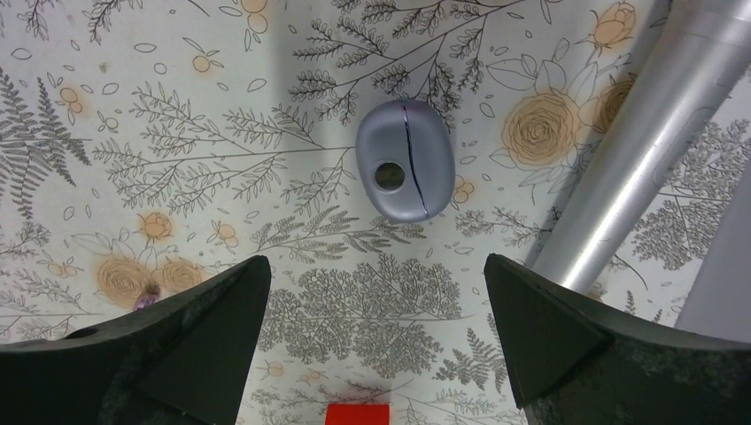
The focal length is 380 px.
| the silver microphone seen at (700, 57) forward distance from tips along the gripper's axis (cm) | 6.6 |
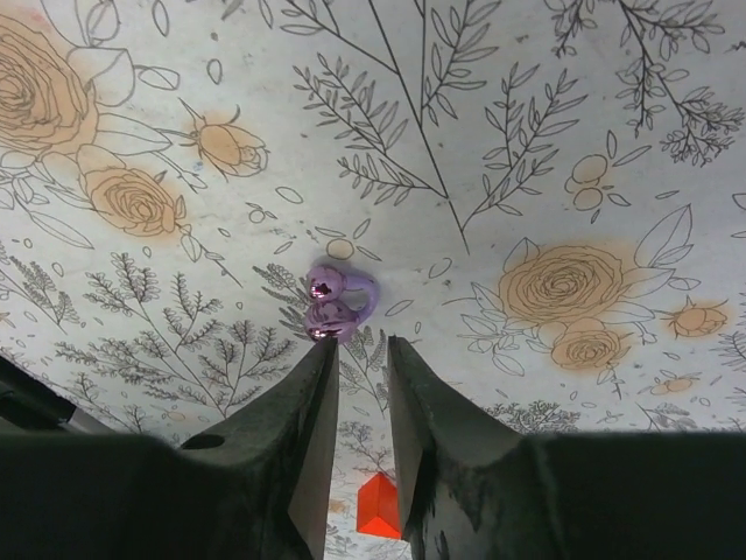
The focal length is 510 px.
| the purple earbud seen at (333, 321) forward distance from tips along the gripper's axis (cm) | 2.4 |
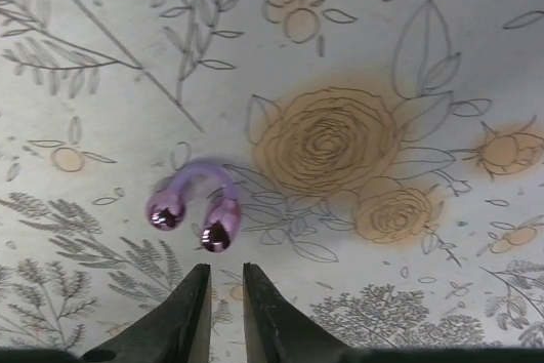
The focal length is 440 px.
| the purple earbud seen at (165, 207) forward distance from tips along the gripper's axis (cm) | 0.9 |
